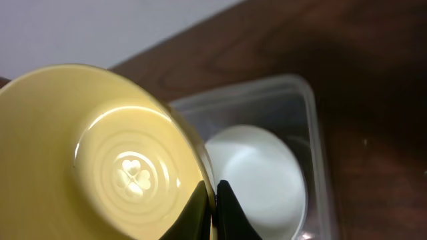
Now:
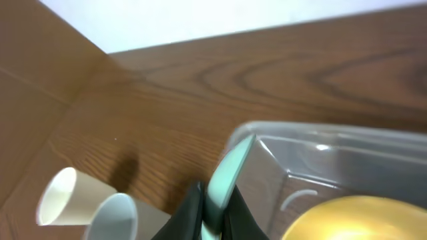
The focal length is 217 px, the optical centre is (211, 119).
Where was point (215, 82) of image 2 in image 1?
[145, 90]
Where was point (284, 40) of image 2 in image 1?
[184, 41]
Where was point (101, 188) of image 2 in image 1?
hidden
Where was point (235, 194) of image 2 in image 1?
on the gripper
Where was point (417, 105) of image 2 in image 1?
[263, 64]
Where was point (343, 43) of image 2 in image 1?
[219, 33]
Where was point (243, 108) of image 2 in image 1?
[168, 103]
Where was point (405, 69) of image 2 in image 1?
[255, 41]
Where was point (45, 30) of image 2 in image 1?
out of view
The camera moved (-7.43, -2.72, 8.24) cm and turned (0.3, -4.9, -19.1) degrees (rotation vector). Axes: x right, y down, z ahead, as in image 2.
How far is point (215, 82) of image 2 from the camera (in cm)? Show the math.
Same point in image 1: (145, 90)
Lens distortion: small
Without the rotation = (145, 90) rotated by (-0.3, 4.9, 19.1) degrees = (177, 75)
Disparity in x = 177 - 215 = -38 px
Pixels from centre = 177 - 211 = -34 px
Depth = (focal length * move right - pixels from centre * move ahead) / disparity = (217 * (-7.43) - (-34) * 8.24) / (-38) = (-1612.31 - (-280.16)) / (-38) = -1332.15 / (-38) = 35.1 cm
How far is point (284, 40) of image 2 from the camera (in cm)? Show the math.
Same point in image 1: (184, 41)
Lens distortion: small
Without the rotation = (184, 41) rotated by (-0.3, 4.9, 19.1) degrees = (229, 41)
Disparity in x = 229 - 284 = -55 px
Pixels from centre = 229 - 211 = 18 px
Depth = (focal length * move right - pixels from centre * move ahead) / disparity = (217 * (-7.43) - 18 * 8.24) / (-55) = (-1612.31 - 148.32) / (-55) = -1760.63 / (-55) = 32.0 cm
